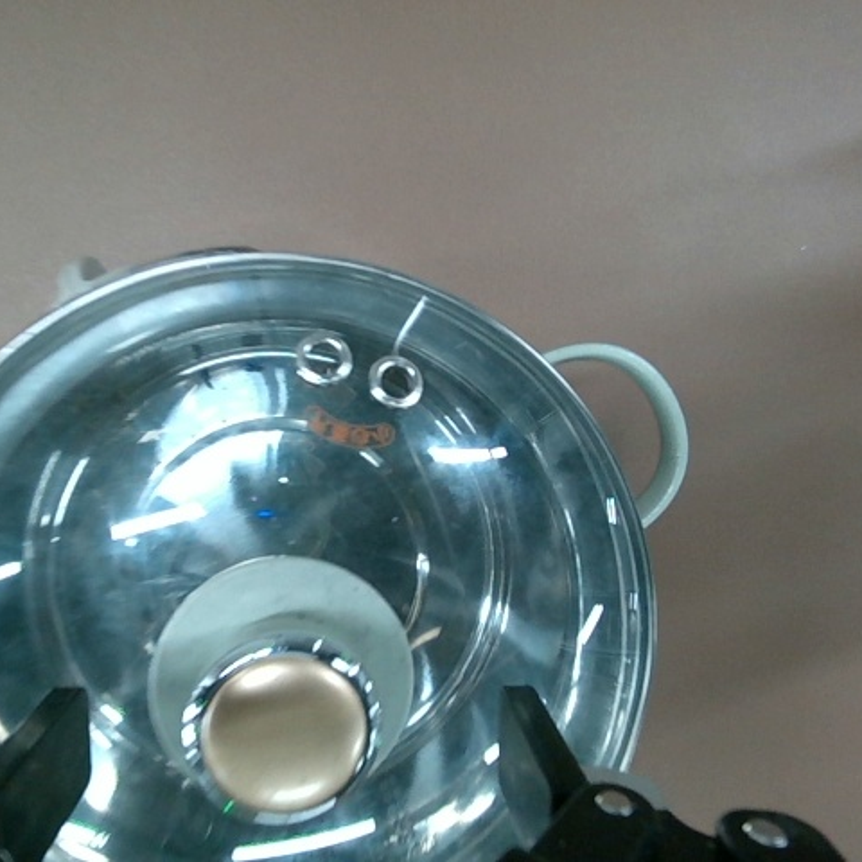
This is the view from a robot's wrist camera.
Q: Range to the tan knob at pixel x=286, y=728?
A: 15.9 centimetres
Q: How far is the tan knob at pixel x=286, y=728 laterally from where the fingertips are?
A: 0.2 centimetres left
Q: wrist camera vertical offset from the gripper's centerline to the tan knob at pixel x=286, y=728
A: 0.4 centimetres down
